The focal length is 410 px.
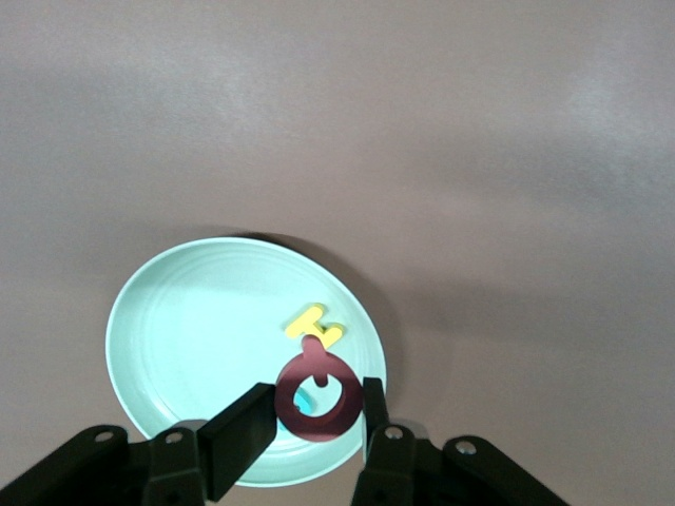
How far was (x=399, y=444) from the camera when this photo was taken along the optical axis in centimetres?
11.2

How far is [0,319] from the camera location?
0.322m

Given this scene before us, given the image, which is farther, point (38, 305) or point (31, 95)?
point (38, 305)

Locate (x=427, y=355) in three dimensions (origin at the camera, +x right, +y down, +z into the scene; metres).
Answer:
(0.063, 0.071, 0.296)

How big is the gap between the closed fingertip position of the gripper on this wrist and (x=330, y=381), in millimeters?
138

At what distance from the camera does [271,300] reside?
11.41 inches

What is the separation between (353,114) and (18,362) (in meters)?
0.334

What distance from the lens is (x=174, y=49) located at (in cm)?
24.9

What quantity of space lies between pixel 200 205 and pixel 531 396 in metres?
0.274

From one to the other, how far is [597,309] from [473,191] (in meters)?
0.119

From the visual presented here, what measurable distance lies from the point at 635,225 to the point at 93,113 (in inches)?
14.01

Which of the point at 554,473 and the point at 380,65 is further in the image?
the point at 554,473

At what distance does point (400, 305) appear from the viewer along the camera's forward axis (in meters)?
0.286

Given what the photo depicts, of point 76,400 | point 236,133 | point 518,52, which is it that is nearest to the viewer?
point 518,52

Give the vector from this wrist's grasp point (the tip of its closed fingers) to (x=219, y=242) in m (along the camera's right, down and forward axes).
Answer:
(-0.067, -0.072, 0.096)

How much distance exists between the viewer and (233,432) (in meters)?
0.122

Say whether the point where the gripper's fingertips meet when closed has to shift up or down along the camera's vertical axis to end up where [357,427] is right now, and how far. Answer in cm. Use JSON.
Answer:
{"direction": "down", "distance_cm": 6.1}

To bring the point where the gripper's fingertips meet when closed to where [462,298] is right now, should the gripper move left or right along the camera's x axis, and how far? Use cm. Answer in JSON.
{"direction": "right", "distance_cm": 9.4}

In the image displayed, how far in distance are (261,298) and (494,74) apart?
0.207 m

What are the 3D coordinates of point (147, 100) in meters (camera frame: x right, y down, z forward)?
(-0.124, -0.101, 0.260)

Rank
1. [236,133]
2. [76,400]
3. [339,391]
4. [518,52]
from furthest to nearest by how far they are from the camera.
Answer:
[76,400]
[339,391]
[236,133]
[518,52]

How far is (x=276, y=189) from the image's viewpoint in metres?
0.270

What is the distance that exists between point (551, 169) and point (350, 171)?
12.3 cm

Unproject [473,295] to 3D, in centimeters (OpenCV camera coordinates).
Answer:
(9.0, 2.6, 27.9)

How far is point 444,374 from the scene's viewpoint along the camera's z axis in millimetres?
300

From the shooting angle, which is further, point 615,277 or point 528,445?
point 528,445

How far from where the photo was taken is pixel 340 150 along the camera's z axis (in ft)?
0.847
